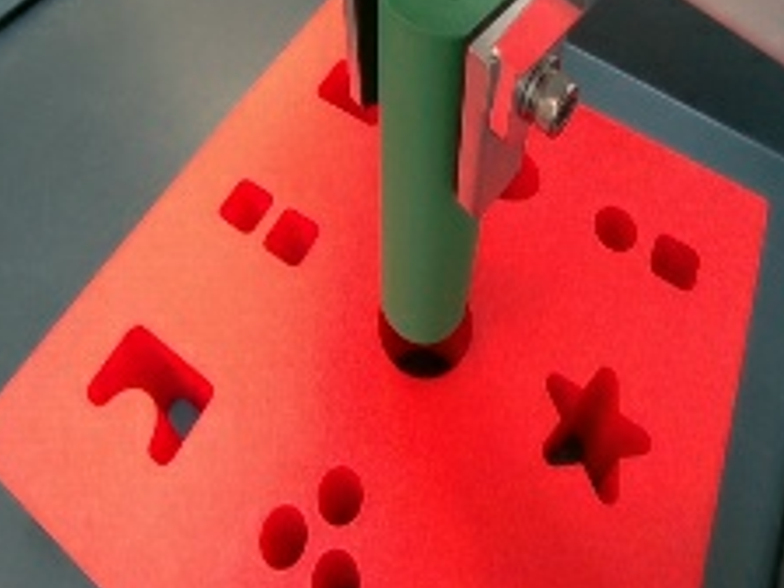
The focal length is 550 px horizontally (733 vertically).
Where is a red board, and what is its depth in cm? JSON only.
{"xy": [327, 509], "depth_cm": 18.8}
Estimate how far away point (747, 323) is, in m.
0.21
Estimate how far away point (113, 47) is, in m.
0.36
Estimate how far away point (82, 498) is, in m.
0.18
